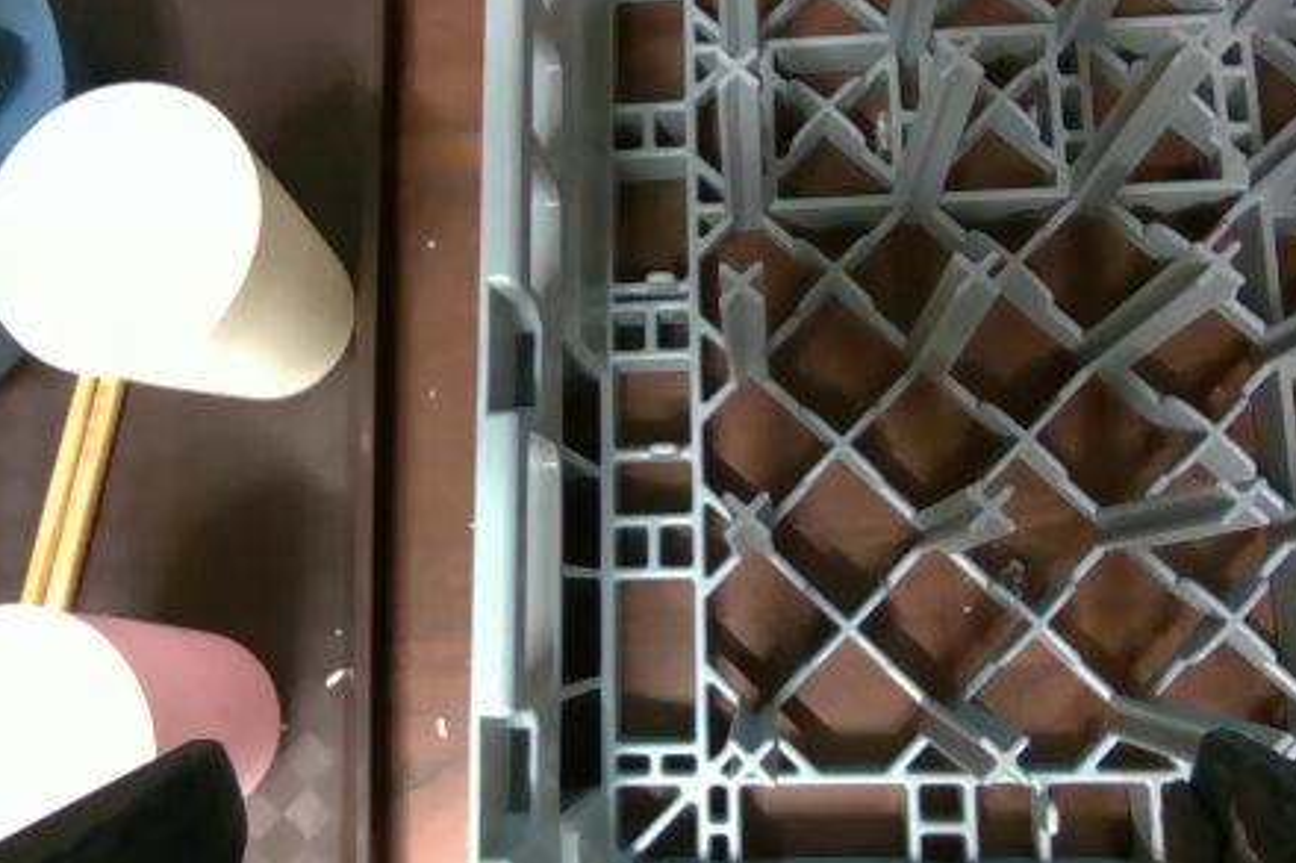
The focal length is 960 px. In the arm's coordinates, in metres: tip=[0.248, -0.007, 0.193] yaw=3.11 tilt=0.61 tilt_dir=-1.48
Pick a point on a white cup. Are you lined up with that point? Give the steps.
White cup: pixel (160, 269)
Spot straight below the gripper: (751, 702)
Offset right in the image ≈ -0.143 m
Offset up in the image ≈ 0.109 m
Image right, in the arm's axes = (cos(yaw), sin(yaw)) = (cos(3.11), sin(3.11)) = (-1.000, 0.032)
Image up, in the arm's axes = (-sin(yaw), cos(yaw)) = (-0.032, -1.000)
Move = offset right × image right + offset up × image up = -0.143 × (-1.000, 0.032) + 0.109 × (-0.032, -1.000) = (0.140, -0.114) m
Goal = tip + move = (0.248, -0.007) + (0.140, -0.114) = (0.388, -0.121) m
Length of the move = √(0.140² + (-0.114)²) = 0.181 m
Lined up (within 0.02 m)? 0.181 ≥ 0.02, so no
